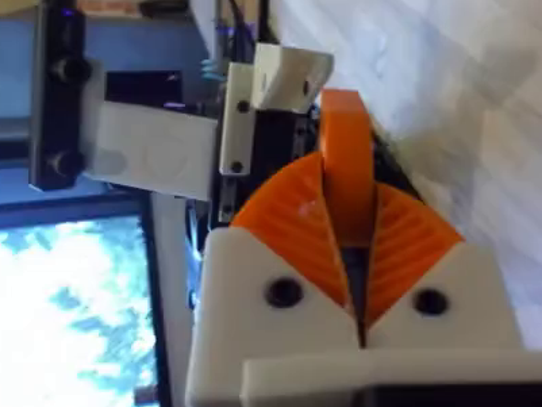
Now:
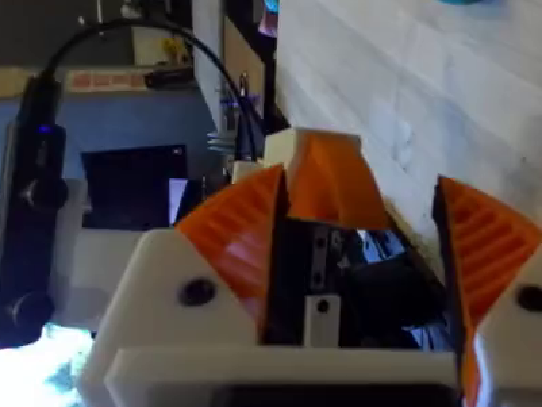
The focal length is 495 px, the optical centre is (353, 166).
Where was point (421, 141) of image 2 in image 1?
[394, 50]
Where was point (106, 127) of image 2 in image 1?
[100, 53]
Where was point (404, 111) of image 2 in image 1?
[382, 24]
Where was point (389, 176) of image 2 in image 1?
[368, 85]
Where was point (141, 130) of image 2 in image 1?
[135, 58]
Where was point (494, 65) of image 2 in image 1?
out of view
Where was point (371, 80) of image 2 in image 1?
out of view
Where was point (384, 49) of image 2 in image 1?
out of view
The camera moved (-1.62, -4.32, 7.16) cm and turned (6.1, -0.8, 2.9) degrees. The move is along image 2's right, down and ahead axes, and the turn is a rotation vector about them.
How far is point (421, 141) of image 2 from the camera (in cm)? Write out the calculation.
Same point in image 1: (394, 50)
Lens distortion: small
Corrected for the turn = (394, 50) rotated by (-6.1, 0.8, -2.9) degrees = (396, 102)
Parallax in y = 102 - 141 = -39 px
Pixels from centre = 102 - 166 = -64 px
Depth = (focal length · move down - pixels from centre · move ahead) / parallax = (495 · (-4.32) - (-64) · 7.16) / (-39) = (-2138.4 - (-458.24)) / (-39) = -1680.16 / (-39) = 43.1 cm
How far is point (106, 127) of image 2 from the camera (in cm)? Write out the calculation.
Same point in image 1: (100, 53)
Lens distortion: small
Corrected for the turn = (100, 53) rotated by (-6.1, 0.8, -2.9) degrees = (109, 120)
Parallax in y = 120 - 127 = -7 px, too small to triangulate
Depth by eye ≈ 268.6 cm
